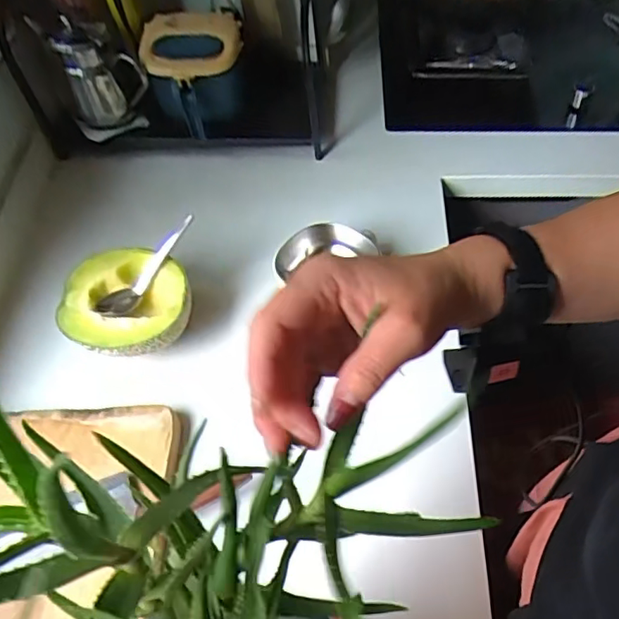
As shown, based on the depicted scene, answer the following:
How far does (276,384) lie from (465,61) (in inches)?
38.84

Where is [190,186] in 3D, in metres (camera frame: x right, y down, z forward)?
(-0.173, -0.178, 1.000)

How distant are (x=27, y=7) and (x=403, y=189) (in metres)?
0.614

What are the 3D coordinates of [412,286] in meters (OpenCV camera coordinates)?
(0.052, -0.010, 0.276)

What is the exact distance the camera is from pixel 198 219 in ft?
3.396

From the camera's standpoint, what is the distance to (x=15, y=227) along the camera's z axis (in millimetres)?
950

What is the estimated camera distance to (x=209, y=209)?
1017 millimetres

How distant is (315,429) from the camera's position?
0.842ft

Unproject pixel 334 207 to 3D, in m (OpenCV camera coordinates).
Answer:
(0.054, -0.168, 1.044)

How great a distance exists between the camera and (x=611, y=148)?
118.9cm

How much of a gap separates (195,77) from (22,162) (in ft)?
0.919

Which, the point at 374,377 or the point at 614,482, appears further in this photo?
the point at 614,482

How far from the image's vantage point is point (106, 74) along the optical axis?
100.6 cm

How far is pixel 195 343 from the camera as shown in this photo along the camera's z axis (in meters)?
0.788

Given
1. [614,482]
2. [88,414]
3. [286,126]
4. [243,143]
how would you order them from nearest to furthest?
[614,482], [88,414], [243,143], [286,126]

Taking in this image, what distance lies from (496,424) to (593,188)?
55.2 centimetres

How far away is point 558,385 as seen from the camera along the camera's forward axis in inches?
21.68

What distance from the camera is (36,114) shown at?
3.286 feet

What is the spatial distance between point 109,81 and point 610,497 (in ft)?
3.103

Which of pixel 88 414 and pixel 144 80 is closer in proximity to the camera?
pixel 88 414

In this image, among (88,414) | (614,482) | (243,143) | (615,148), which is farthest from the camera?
(615,148)

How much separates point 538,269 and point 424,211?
0.801m
